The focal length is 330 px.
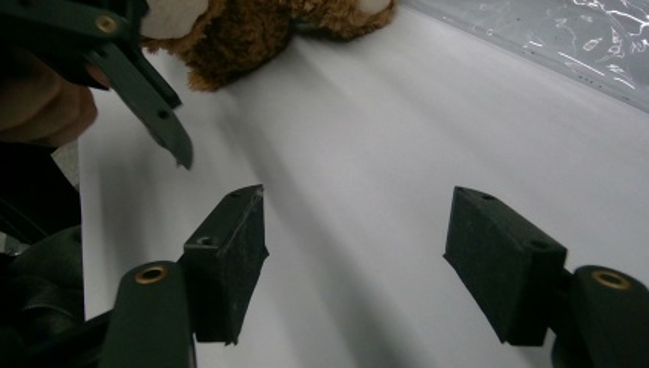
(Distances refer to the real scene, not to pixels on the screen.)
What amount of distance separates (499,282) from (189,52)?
10.17 inches

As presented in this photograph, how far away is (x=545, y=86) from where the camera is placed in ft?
0.611

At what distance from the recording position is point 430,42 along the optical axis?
23.8cm

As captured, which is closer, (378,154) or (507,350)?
(507,350)

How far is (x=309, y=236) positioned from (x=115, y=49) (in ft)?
0.369

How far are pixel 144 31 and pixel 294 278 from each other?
0.180 metres

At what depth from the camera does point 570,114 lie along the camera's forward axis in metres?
0.171

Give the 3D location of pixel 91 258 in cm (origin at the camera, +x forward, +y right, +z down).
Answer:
(19.4, -13.7, 4.4)

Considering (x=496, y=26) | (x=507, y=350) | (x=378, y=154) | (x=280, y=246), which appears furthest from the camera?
(x=496, y=26)

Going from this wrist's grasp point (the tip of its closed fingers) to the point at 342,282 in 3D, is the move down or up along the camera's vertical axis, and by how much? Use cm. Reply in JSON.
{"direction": "down", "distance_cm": 3.7}

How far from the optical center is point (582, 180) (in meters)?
0.148

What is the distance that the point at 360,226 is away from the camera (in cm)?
16.3

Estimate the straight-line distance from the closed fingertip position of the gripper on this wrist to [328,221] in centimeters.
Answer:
5.8

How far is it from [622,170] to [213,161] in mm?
218

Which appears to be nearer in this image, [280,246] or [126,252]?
[280,246]

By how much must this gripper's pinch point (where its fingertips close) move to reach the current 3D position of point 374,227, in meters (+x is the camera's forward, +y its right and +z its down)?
(0.048, 0.015, 0.014)

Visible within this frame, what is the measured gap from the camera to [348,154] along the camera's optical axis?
19.3 centimetres

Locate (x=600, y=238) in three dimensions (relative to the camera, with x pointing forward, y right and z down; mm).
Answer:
(132, 110, 22)

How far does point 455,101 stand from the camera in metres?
0.197

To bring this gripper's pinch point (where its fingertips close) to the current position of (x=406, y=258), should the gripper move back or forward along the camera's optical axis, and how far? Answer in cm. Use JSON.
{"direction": "forward", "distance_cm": 3.5}

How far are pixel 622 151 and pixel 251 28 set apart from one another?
23.9cm

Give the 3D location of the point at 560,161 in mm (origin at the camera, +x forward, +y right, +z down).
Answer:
(156, 112, -11)

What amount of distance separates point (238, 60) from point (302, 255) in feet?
0.581

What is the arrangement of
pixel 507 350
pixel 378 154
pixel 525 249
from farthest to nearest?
pixel 378 154
pixel 507 350
pixel 525 249

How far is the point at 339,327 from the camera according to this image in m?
0.137

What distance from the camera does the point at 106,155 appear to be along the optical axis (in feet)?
0.833

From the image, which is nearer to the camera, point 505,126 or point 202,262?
point 202,262
